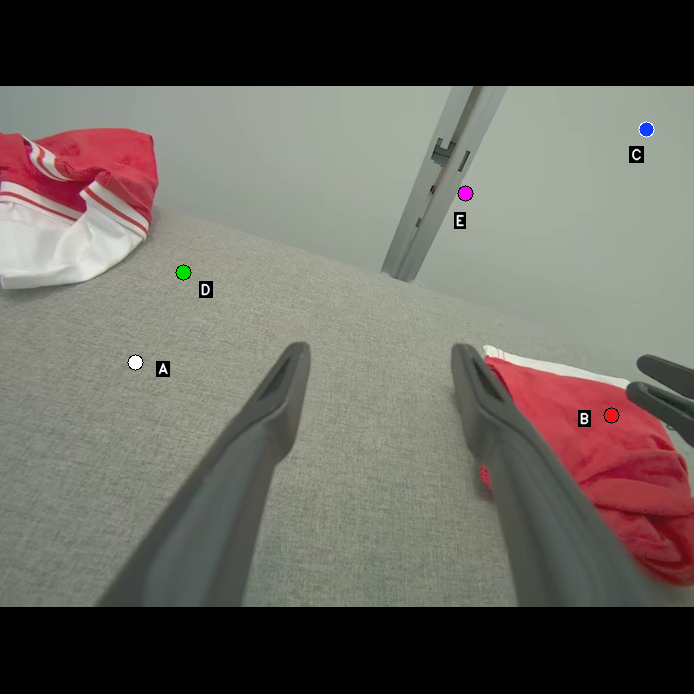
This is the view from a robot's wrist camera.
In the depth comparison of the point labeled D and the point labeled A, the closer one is the point labeled A.
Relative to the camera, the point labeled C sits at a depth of 54.5 cm.
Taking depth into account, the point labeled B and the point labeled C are 62.3 cm apart.
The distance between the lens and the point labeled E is 62.3 cm.
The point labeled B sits 23.7 cm from the camera.
